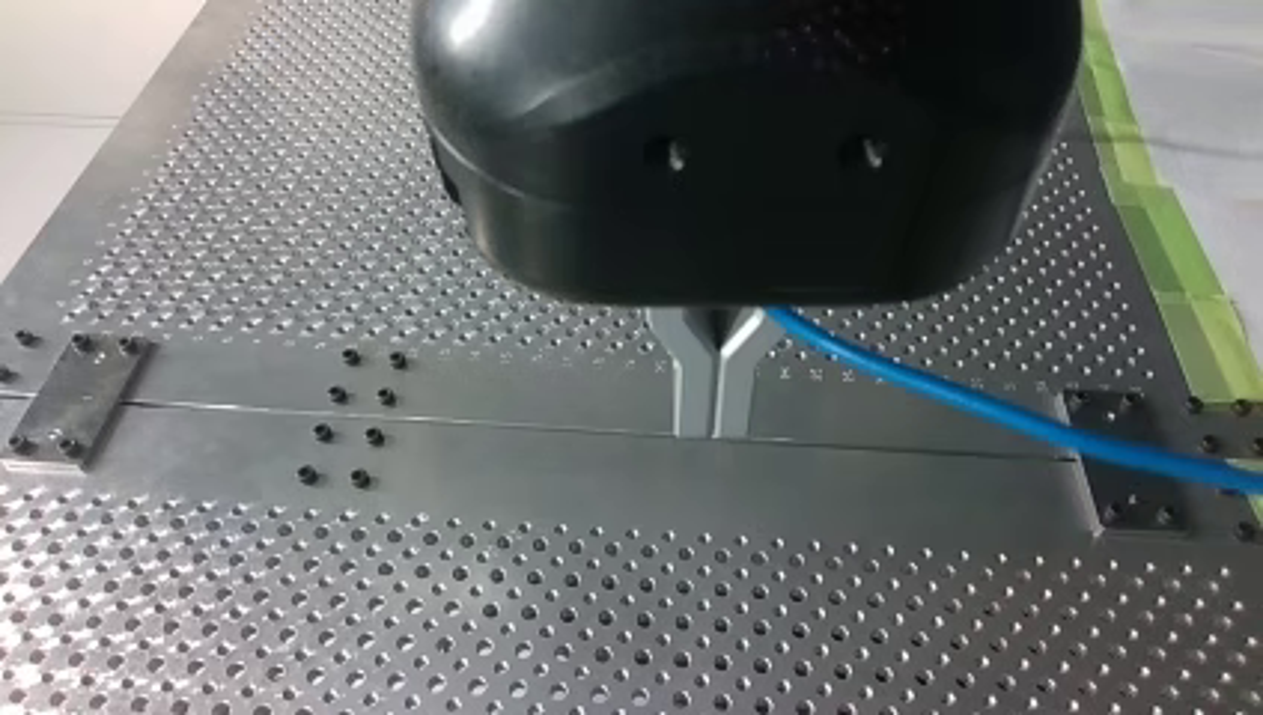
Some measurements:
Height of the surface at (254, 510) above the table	0.0 cm
